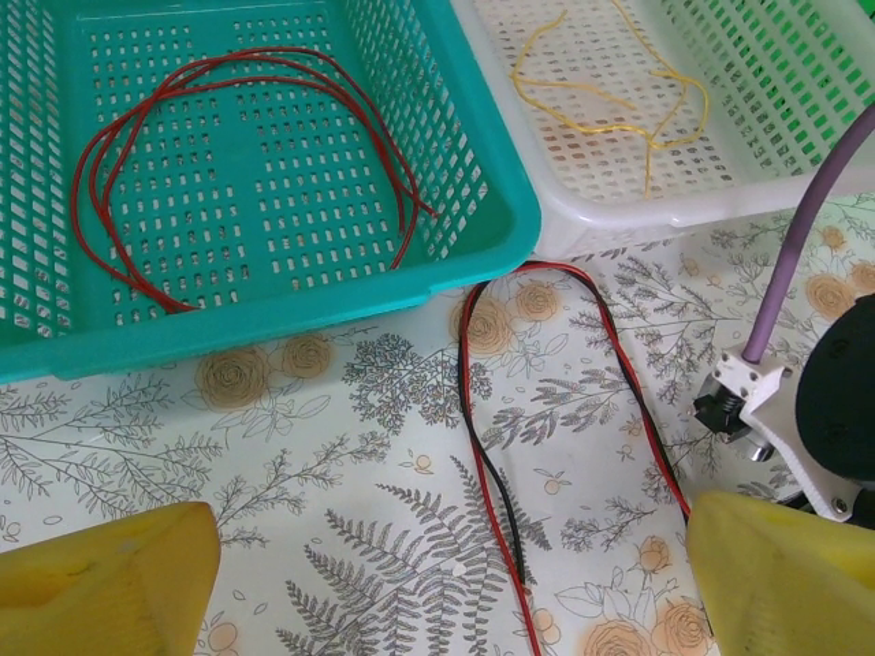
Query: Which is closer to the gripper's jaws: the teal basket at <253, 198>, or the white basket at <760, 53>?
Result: the teal basket
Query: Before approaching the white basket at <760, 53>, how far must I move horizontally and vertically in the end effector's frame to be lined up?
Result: right 9.1 inches, then up 3.3 inches
